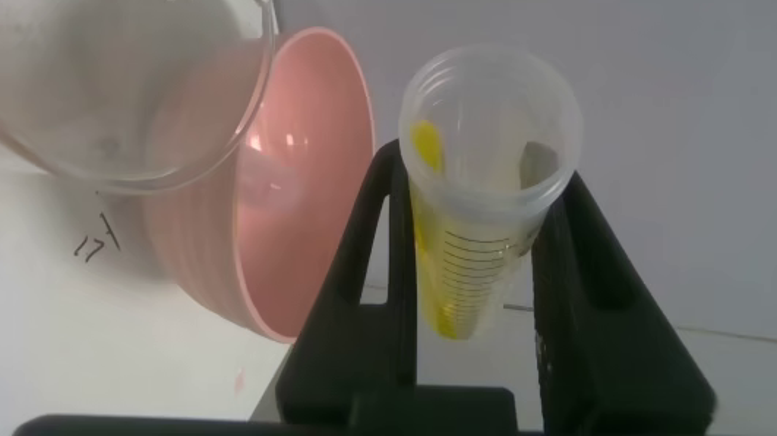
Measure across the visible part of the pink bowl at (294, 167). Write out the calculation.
True span ≈ 13.2 cm
Edges: (204, 305), (329, 31)
Apparent span = √((329 - 204)² + (305 - 31)²) = 301 px
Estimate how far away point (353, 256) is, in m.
0.090
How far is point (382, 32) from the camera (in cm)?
30.5
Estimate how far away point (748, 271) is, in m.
0.354
